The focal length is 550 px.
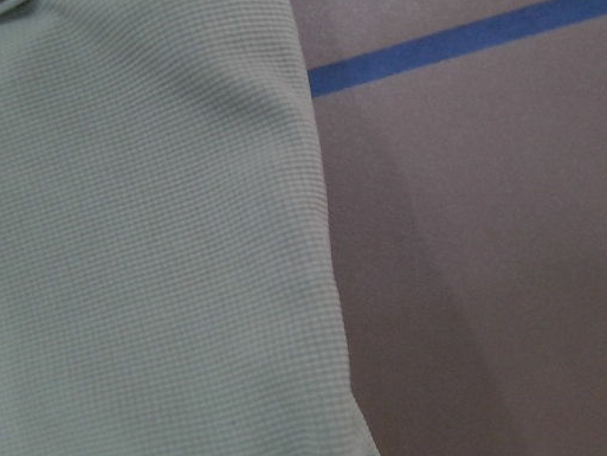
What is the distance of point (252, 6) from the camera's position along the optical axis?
0.18m

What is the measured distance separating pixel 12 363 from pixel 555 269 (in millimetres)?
186

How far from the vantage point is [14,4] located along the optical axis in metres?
0.20

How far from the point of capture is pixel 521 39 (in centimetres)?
18.7

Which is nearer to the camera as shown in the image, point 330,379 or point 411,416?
point 330,379

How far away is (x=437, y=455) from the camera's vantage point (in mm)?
176

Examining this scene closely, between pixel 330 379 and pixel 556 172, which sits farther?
pixel 556 172

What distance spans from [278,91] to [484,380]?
11.5 cm

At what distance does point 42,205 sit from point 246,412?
0.10 metres

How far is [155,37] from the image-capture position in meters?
0.18

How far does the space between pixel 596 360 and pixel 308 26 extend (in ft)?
0.48

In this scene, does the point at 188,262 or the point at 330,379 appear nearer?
the point at 330,379

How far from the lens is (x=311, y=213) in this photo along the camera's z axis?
0.17 meters

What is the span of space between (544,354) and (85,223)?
15.8 centimetres

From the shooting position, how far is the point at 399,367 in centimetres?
17.9

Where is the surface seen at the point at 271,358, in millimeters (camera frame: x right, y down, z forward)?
(-10, 40, 165)

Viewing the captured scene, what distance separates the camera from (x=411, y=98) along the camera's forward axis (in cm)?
18.8

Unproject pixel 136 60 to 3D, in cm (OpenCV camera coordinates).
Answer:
(-5.7, -5.7, 18.8)

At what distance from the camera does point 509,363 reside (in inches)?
6.96

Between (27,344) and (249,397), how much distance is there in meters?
0.08

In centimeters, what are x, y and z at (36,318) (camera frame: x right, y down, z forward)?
(-9.3, 3.1, 18.6)
